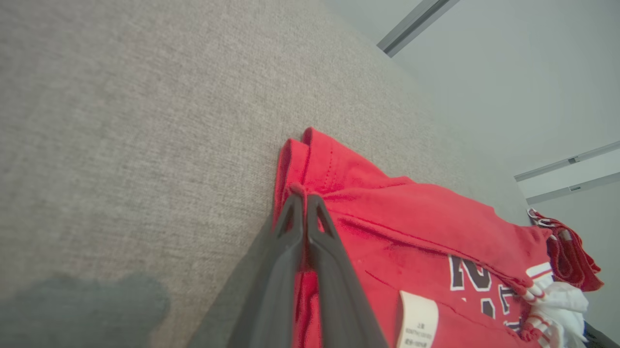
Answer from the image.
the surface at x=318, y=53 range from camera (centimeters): 18.6
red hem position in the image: x=411, y=212
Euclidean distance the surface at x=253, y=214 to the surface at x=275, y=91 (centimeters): 7.6
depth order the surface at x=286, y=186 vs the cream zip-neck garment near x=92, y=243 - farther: cream zip-neck garment not found
